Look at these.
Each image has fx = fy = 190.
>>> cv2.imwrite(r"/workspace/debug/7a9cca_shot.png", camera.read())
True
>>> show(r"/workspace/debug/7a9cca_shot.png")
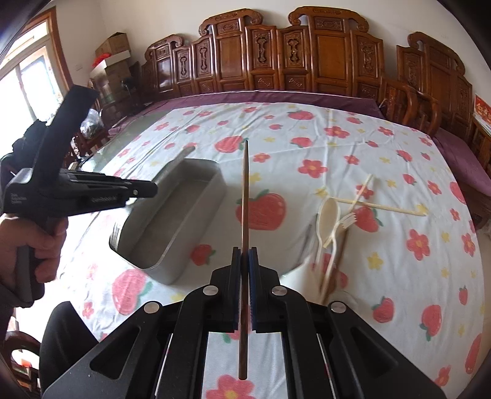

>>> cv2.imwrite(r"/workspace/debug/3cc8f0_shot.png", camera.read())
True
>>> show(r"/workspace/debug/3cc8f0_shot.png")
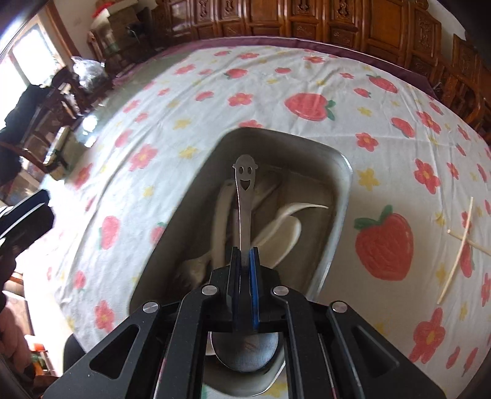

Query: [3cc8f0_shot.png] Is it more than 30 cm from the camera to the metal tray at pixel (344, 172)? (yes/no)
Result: no
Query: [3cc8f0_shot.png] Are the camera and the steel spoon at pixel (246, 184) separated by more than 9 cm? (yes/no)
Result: yes
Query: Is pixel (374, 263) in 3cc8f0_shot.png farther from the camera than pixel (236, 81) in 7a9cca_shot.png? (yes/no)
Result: no
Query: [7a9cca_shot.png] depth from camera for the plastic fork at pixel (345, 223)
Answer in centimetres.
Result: about 24.0 cm
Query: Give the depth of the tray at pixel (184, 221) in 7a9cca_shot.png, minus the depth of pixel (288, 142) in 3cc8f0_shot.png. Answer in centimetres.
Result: 7.0 cm
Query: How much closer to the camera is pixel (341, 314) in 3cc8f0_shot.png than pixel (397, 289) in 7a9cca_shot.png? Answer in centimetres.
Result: 11.1 cm
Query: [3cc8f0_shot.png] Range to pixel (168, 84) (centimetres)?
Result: about 37.9 cm
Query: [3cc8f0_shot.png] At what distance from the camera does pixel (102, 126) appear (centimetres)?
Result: about 36.8 cm
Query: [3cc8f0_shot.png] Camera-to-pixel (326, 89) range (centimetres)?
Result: about 26.9 cm
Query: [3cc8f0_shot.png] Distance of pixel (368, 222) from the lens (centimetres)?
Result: about 16.6 cm
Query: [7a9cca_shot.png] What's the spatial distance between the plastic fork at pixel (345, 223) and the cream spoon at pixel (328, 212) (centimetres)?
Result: about 3.0 cm
